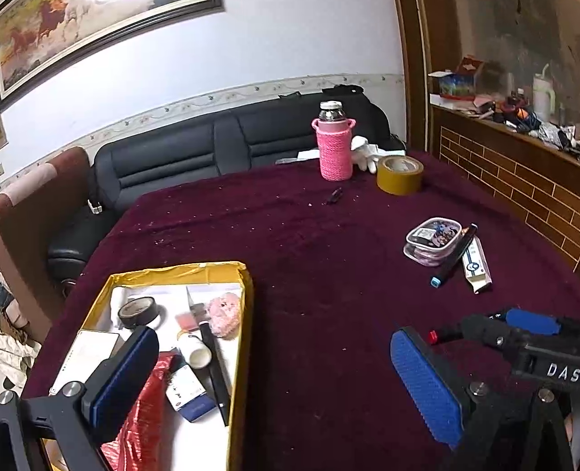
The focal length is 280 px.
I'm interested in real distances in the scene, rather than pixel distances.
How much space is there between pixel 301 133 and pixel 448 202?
1188 millimetres

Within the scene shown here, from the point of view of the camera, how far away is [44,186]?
1.051 m

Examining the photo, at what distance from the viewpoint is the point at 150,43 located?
4.210ft

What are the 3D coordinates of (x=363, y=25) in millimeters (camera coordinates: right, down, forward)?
(526, -1449, 1457)

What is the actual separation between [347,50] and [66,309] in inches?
78.16

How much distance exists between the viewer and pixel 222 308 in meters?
0.307

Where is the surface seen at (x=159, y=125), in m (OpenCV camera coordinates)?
(-0.849, -0.738, 1.584)

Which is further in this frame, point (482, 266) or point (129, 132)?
point (129, 132)

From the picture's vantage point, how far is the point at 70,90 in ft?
4.153

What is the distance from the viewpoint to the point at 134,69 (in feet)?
4.425

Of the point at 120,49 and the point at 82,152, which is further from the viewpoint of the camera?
the point at 82,152

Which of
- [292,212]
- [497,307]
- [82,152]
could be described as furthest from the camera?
[82,152]

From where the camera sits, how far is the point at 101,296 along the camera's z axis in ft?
1.074

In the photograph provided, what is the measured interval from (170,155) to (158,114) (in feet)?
1.257

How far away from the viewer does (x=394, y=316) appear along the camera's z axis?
12.11 inches

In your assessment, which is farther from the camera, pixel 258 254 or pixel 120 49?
pixel 120 49

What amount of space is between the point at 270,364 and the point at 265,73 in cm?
174.8

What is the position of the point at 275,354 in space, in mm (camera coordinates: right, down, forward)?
(-15, 130, 284)

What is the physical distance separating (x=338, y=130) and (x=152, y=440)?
0.628 meters

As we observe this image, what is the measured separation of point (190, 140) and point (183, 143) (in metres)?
0.043

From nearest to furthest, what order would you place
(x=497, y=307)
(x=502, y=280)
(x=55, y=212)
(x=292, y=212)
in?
(x=497, y=307) → (x=502, y=280) → (x=292, y=212) → (x=55, y=212)

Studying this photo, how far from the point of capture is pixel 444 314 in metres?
0.297

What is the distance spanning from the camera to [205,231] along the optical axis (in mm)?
523
